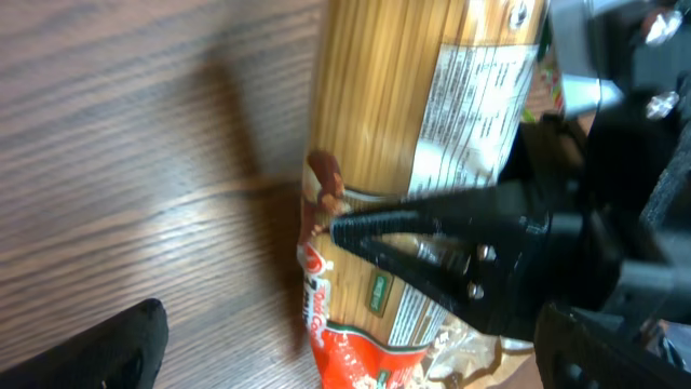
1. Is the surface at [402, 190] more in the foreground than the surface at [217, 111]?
Yes
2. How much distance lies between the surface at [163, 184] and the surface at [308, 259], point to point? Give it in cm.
10.7 centimetres
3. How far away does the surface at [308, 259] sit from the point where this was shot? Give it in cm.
16.9 centimetres
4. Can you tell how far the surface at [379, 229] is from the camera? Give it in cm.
13.3 centimetres
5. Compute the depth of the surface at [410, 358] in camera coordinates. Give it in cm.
18.9 centimetres
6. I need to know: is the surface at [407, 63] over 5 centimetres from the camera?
Yes
